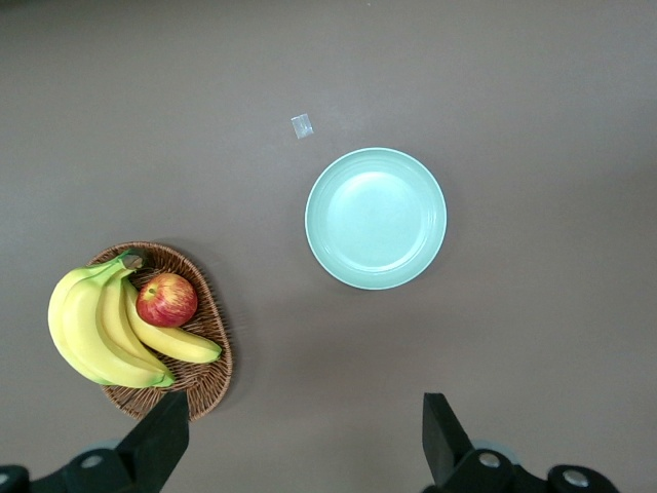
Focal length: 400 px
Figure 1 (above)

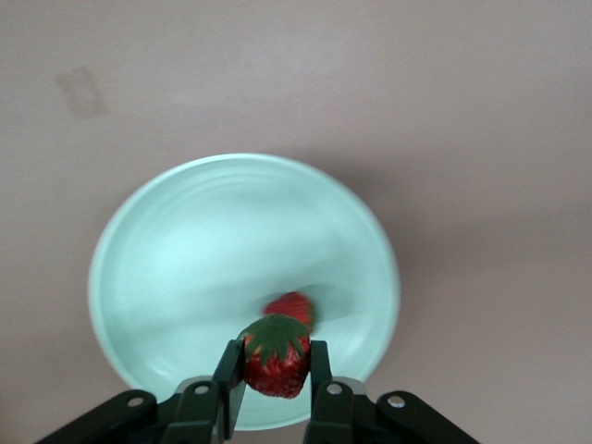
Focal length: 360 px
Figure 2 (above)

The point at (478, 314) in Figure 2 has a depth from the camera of 28 cm.
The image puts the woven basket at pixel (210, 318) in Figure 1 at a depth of 57 cm.
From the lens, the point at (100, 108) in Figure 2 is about 22 cm away.
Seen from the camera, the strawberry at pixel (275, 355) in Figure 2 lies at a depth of 14 cm.
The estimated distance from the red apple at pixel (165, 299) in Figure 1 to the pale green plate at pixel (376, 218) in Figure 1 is 31 cm.
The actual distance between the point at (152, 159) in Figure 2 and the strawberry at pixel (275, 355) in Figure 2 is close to 16 cm.
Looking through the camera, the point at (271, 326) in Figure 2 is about 16 cm away.
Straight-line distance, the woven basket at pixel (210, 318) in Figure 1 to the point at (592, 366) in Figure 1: 58 cm.
